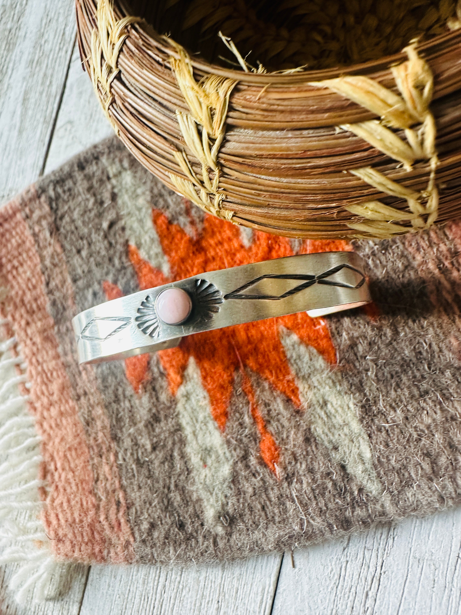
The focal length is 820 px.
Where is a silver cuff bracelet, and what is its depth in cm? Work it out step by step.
Location: (219, 304)
Endpoints: (77, 336), (362, 269)
Apparent span = sqrt((362 - 77)**2 + (336 - 269)**2) = 293 px
Physical span ~ 6.2 cm
Distance = focal length * physical span / apparent span = 820 * 6.2 / 293 = 17.4 cm
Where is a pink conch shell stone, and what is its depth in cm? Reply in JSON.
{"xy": [173, 305], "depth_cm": 17.2}
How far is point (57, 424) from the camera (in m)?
0.217
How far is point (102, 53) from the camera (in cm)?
15.8
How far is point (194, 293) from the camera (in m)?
0.173
